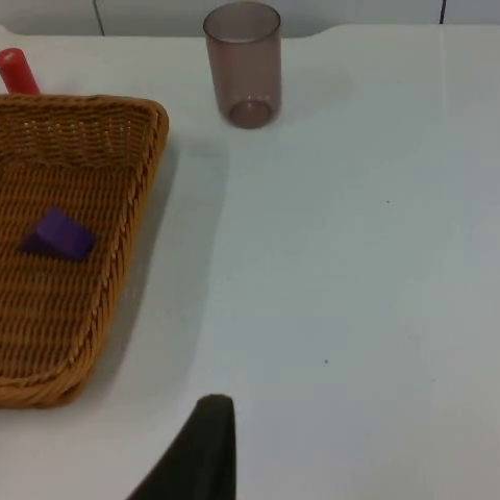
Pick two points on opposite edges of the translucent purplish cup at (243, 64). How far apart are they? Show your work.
Actual size ≈ 6.3 cm
Edges: (210, 65), (280, 64)
Apparent size = √((280 - 210)² + (65 - 64)²) = 70 px
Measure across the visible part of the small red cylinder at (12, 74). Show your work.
Actual size ≈ 2.8 cm
Edges: (2, 79), (29, 68)
Apparent size = √((29 - 2)² + (79 - 68)²) = 29 px
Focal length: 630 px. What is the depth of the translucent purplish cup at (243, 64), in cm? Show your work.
Depth = focal length · actual size / apparent size = 630 · 6.3 / 70 = 56.7 cm
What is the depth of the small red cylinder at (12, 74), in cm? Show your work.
Depth = focal length · actual size / apparent size = 630 · 2.8 / 29 = 60.8 cm
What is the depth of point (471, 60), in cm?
68.2
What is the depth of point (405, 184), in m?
0.56
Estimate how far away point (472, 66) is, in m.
0.67
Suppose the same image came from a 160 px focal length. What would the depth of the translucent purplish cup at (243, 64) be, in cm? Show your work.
Depth = focal length · actual size / apparent size = 160 · 6.3 / 70 = 14.4 cm
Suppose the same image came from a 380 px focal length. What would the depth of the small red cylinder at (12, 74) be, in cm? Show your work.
Depth = focal length · actual size / apparent size = 380 · 2.8 / 29 = 36.7 cm
